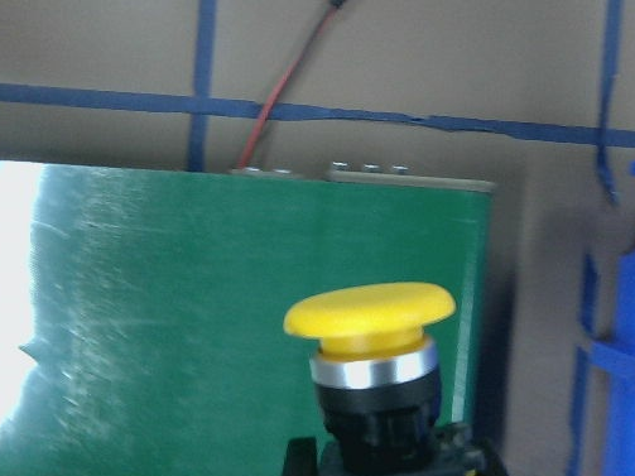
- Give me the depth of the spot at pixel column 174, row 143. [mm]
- Around 341 mm.
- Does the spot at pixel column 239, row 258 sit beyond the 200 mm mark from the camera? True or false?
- True.
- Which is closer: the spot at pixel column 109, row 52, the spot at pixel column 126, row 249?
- The spot at pixel column 126, row 249.
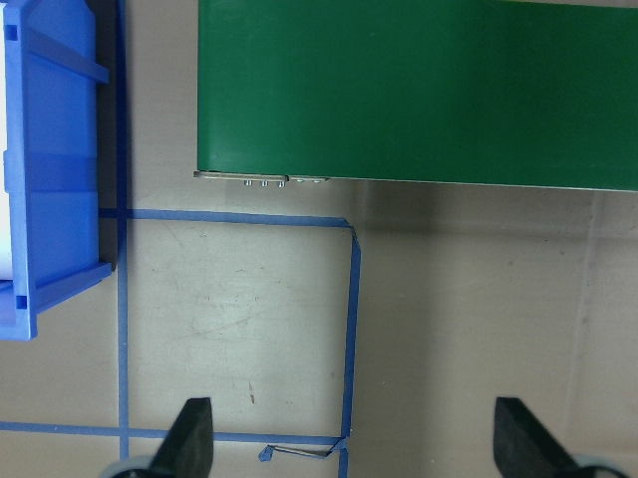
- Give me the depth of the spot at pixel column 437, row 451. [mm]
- Around 525 mm.
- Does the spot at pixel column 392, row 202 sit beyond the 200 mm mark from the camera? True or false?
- True.
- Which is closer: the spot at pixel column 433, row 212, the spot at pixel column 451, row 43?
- The spot at pixel column 451, row 43.
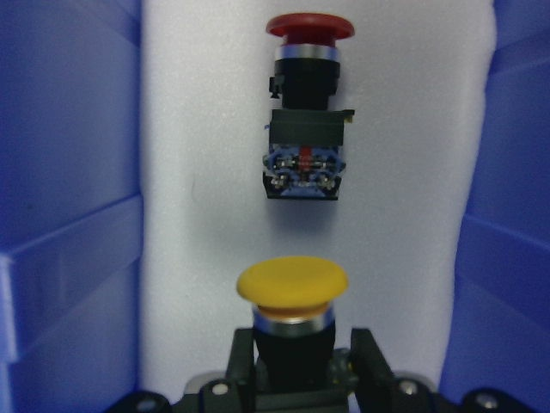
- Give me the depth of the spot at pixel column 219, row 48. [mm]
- Around 192 mm.
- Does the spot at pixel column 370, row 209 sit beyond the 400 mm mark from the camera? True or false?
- False.
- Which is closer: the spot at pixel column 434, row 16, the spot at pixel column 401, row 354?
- The spot at pixel column 434, row 16.
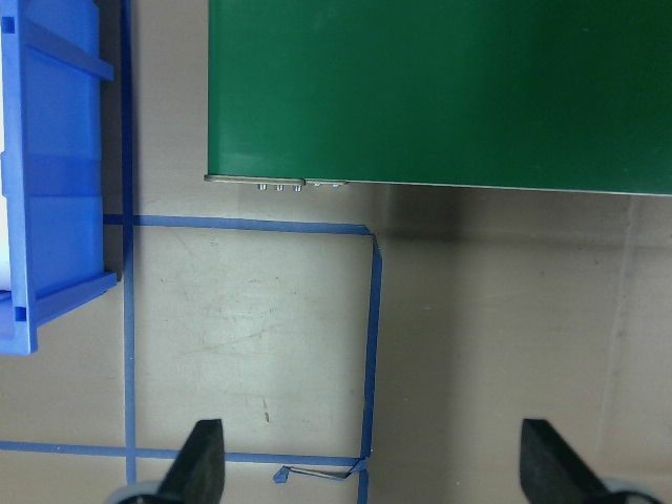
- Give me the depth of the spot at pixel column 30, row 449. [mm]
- Around 507 mm.
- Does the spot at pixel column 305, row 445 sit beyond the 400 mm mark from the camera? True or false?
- True.
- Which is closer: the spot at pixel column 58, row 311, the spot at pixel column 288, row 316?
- The spot at pixel column 58, row 311.
